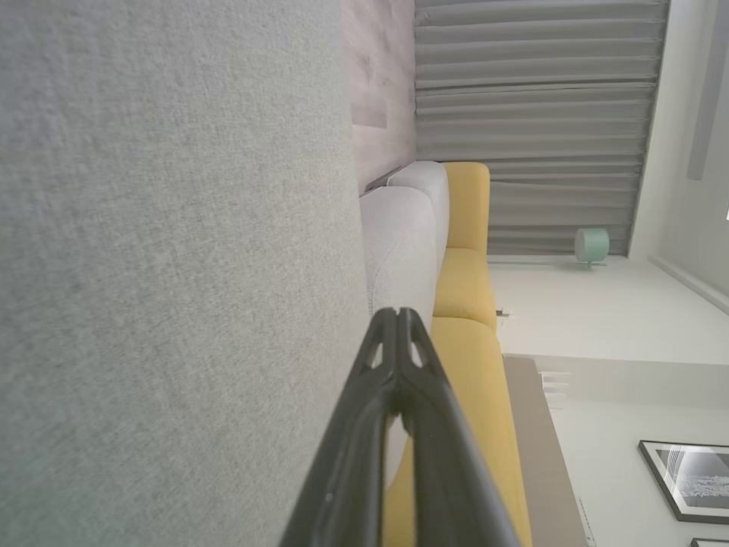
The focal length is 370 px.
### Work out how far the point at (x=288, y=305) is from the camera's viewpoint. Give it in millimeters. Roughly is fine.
approximately 244 mm

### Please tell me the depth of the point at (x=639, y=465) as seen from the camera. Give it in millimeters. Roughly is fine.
approximately 1393 mm

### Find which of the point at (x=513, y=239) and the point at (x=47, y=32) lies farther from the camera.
the point at (x=513, y=239)

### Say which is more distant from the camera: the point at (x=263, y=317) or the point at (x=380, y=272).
the point at (x=380, y=272)

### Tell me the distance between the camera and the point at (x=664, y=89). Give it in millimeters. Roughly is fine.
approximately 2803 mm

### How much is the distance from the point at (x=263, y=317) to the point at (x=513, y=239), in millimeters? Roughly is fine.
approximately 3776 mm

